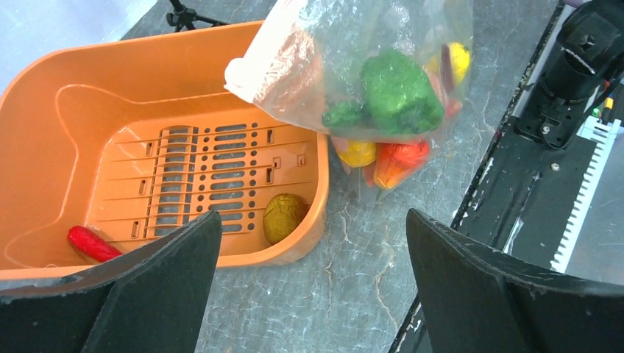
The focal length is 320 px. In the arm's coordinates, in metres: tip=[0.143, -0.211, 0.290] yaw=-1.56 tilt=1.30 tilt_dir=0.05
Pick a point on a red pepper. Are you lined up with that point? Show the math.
Red pepper: pixel (83, 238)
Going straight down, the gripper lands at: (346, 279)
Error right in the image: about -0.337 m
Error up in the image: about 0.051 m
Image right, in the arm's axes = (cos(yaw), sin(yaw)) = (cos(-1.56), sin(-1.56)) = (0.011, -1.000)
Image up, in the arm's axes = (-sin(yaw), cos(yaw)) = (1.000, 0.011)
Move = error right * image right + error up * image up = -0.337 * (0.011, -1.000) + 0.051 * (1.000, 0.011) = (0.047, 0.338) m
New position = tip + move = (0.143, -0.211) + (0.047, 0.338) = (0.190, 0.127) m
Length of the move = sqrt(0.047^2 + 0.338^2) = 0.341 m
Lined up (within 0.02 m)? 0.341 >= 0.02, so no
